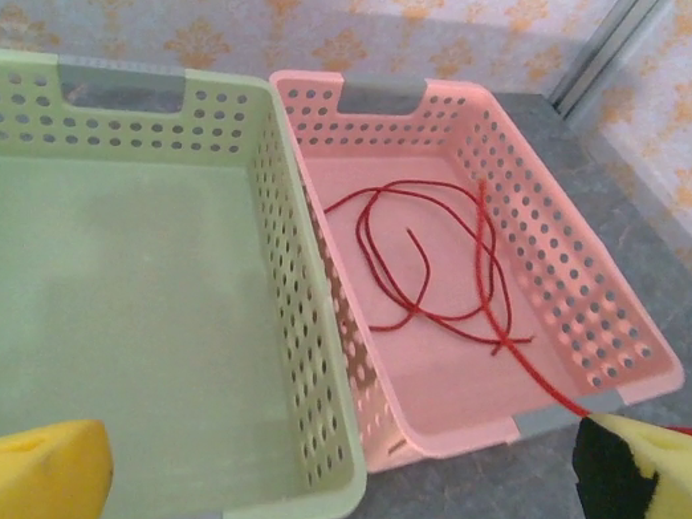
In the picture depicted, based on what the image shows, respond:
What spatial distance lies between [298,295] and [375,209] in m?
0.162

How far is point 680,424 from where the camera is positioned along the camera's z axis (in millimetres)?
420

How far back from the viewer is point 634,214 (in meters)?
0.579

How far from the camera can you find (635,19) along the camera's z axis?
601mm

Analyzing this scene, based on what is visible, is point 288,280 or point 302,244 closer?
point 302,244

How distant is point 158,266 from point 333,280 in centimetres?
13.1

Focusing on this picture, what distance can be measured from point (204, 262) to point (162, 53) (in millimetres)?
214

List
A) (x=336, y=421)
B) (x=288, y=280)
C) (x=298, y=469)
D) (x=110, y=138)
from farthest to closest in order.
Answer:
(x=110, y=138) → (x=288, y=280) → (x=298, y=469) → (x=336, y=421)

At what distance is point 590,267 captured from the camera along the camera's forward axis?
0.390 meters

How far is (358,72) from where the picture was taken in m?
0.554

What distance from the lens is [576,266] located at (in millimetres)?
401

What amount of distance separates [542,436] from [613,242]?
0.834 ft

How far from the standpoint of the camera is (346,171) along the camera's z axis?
1.538 feet

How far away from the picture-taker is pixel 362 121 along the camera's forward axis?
45.2cm

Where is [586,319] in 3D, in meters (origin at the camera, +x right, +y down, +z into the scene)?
(0.180, 0.044, 0.393)

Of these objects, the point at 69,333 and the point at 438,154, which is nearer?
the point at 69,333

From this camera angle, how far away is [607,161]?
67.8 cm

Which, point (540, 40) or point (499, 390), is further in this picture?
point (540, 40)

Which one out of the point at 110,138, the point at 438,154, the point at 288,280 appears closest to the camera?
the point at 288,280

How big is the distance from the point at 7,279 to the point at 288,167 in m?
0.187

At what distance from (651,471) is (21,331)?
32.4cm

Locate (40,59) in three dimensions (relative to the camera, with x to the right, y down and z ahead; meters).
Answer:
(-0.195, -0.128, 0.323)

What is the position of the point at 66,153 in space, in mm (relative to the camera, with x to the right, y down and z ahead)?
(-206, -78, 376)
